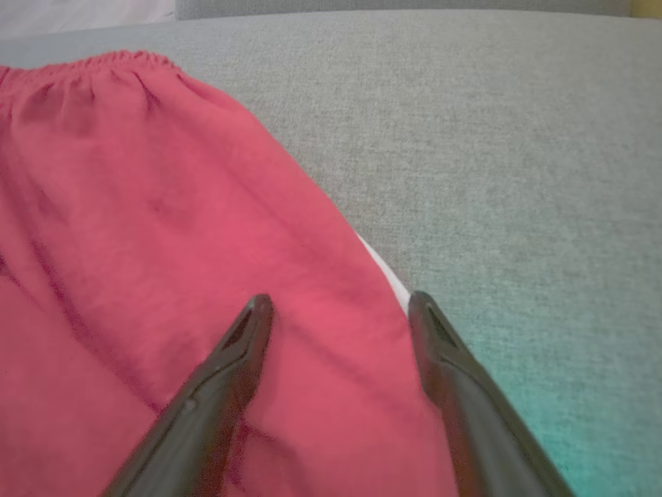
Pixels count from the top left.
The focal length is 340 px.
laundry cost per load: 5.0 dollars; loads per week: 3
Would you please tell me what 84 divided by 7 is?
84 divided by 7 is 12.
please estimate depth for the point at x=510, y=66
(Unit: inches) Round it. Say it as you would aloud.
seven inches
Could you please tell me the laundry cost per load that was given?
5.0 dollars per load
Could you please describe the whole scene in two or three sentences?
A red piece of clothing with a gathered, elastic-looking edge lies on a grey fabric surface. Two dark gripper fingers reach in from the bottom of the photo, over the cloth. A greenish-blue tint colours the lower right of the grey fabric.
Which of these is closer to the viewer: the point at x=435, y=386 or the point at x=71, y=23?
the point at x=435, y=386
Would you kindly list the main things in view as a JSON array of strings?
["red garment", "grey fabric surface", "two dark gripper fingers"]
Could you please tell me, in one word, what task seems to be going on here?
Folding
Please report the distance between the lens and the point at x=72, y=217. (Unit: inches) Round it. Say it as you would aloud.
four inches
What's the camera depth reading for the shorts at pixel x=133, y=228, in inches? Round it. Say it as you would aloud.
four inches
